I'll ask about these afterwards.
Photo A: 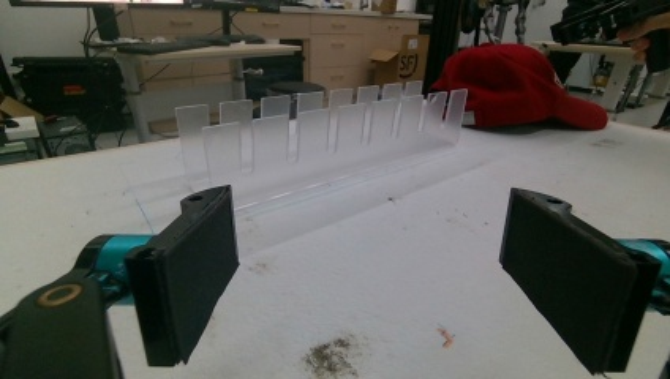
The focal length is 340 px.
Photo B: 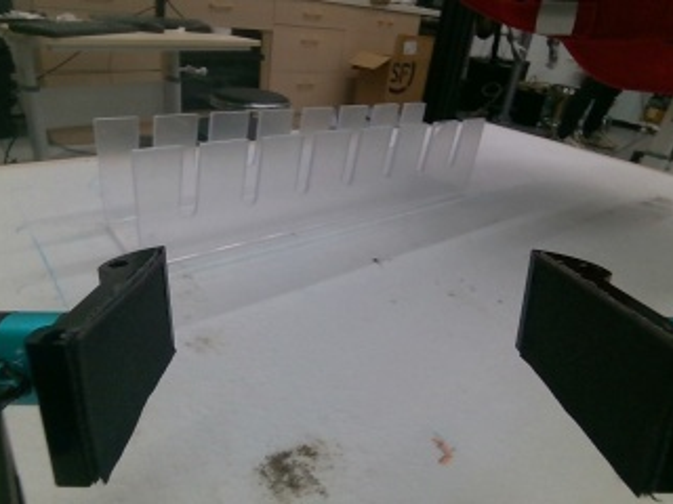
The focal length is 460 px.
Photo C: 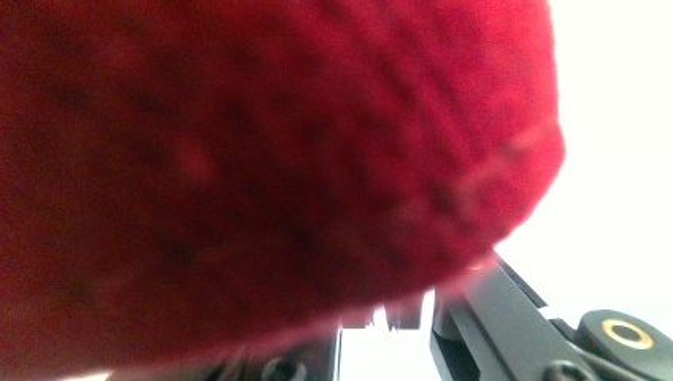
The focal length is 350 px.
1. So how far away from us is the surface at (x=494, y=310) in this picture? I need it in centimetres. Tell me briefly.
Estimated at 5.9 centimeters.
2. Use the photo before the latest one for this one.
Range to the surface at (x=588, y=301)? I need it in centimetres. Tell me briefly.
Around 8.5 centimeters.
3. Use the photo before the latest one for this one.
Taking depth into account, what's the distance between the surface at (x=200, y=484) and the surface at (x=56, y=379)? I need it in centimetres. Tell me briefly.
Looks like 10.2 centimeters.
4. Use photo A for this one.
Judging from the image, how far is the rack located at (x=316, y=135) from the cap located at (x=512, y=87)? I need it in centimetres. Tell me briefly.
32.9 centimeters or so.
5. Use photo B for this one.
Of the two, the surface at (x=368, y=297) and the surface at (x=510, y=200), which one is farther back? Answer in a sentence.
The surface at (x=510, y=200) sits farther back.
